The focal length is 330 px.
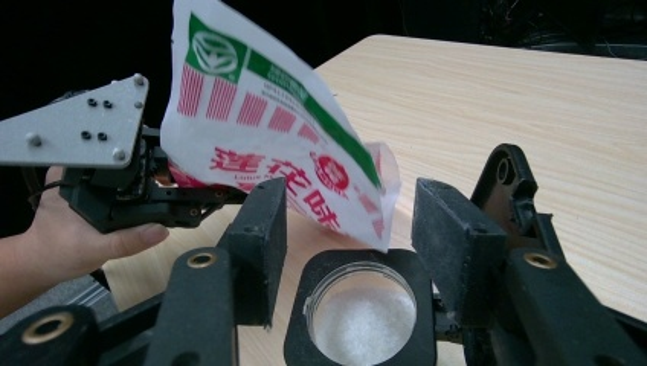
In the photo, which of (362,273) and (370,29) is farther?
(370,29)

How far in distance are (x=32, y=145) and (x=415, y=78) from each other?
454 millimetres

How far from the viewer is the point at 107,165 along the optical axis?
0.167 meters

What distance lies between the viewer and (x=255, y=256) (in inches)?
2.79

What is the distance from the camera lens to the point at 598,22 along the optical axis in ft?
4.301

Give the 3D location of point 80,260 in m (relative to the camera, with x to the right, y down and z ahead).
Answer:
(-0.168, 0.054, 0.228)

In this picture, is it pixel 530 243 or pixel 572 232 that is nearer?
pixel 530 243

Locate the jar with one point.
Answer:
(363, 310)

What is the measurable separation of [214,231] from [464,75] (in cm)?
39.0

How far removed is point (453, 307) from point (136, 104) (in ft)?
0.615

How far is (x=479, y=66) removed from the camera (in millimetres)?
472

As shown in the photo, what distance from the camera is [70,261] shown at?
229 millimetres

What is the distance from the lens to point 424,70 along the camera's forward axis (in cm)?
50.1

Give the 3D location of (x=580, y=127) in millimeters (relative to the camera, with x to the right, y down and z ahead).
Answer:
(264, -57, 337)

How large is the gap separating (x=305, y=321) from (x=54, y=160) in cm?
14.6

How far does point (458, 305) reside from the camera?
0.075 metres

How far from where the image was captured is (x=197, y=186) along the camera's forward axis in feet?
0.762

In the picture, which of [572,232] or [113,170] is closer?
[113,170]
